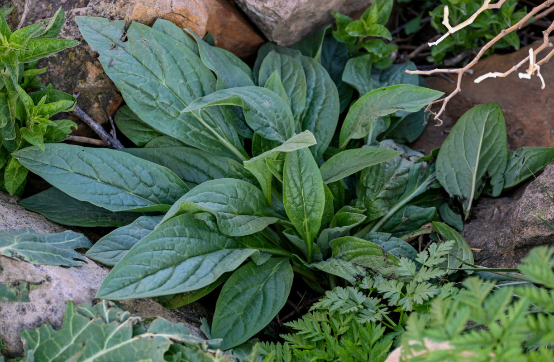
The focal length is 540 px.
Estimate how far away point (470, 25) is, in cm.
71.2
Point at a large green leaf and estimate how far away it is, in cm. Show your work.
Location: (176, 260)
Opposite edges: (101, 285), (257, 238)
Size in the image = √((257 − 101)² + (285 − 238)²) = 163 px
True size ≈ 14.6 cm
Depth = focal length × true size ÷ size in the image = 540 × 14.6 ÷ 163 = 48.4 cm
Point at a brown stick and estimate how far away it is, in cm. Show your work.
Location: (97, 129)
Opposite edges: (74, 108), (121, 149)
Size in the image = √((121 − 74)² + (149 − 108)²) = 62 px
True size ≈ 7.1 cm
Depth = focal length × true size ÷ size in the image = 540 × 7.1 ÷ 62 = 61.8 cm
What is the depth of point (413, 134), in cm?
70.7
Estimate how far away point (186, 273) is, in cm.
48.2
